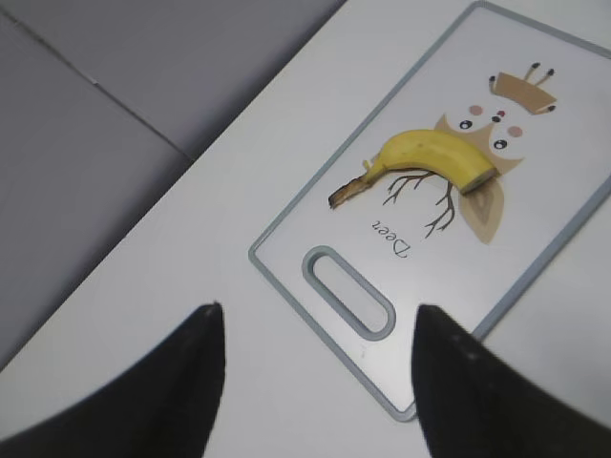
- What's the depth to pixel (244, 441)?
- ~440 mm
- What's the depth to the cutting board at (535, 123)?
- ~433 mm
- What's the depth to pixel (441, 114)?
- ~476 mm
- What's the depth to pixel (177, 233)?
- ~566 mm
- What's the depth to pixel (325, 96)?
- ~549 mm
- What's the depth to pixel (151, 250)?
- ~573 mm
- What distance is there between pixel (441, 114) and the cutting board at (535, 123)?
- ~86 mm
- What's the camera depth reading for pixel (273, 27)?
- ~574 mm
